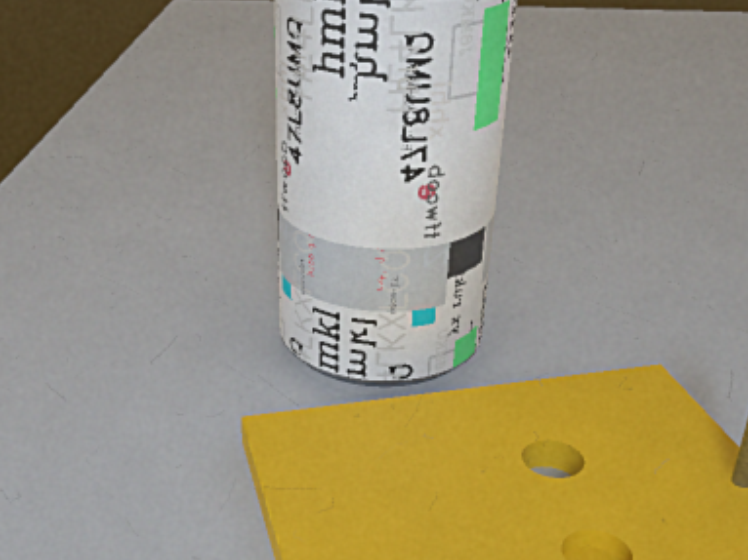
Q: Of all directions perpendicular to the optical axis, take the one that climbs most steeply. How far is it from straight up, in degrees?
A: 28
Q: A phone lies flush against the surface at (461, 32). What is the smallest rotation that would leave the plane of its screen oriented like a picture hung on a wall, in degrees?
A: 0
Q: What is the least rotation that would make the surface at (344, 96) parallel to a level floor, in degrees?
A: 90
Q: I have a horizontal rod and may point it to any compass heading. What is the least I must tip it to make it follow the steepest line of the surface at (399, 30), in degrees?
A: 90
